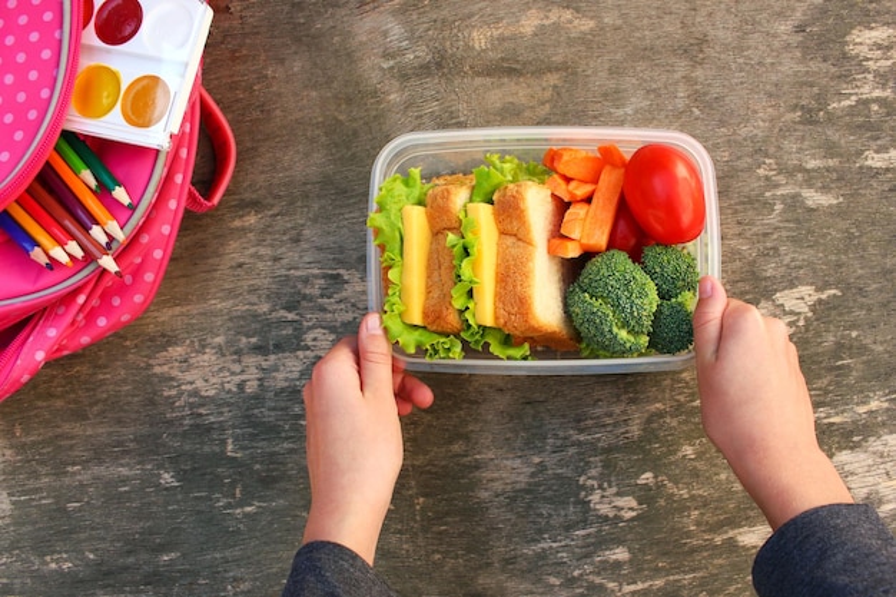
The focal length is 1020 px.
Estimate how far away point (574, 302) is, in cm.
56.4
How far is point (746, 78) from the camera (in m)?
0.636
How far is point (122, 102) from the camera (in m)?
0.551
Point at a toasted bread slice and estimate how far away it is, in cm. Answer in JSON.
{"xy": [531, 268], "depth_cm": 55.6}
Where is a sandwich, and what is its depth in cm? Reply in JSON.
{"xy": [473, 261], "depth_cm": 55.1}
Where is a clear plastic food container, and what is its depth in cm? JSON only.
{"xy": [533, 149], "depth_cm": 60.6}
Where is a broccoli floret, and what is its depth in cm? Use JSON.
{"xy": [613, 305], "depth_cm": 55.0}
